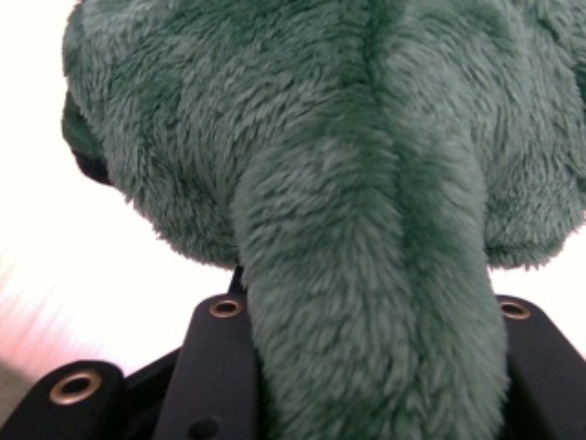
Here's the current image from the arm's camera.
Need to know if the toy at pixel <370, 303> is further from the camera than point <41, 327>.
No.

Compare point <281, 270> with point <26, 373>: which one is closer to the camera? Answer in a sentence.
Point <281, 270> is in front.

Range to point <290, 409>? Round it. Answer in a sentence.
It's about 6 centimetres away.

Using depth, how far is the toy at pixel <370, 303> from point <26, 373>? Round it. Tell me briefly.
27 centimetres or so.

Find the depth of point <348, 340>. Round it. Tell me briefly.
Maybe 6 centimetres.

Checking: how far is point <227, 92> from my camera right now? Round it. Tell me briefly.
8 centimetres, roughly.

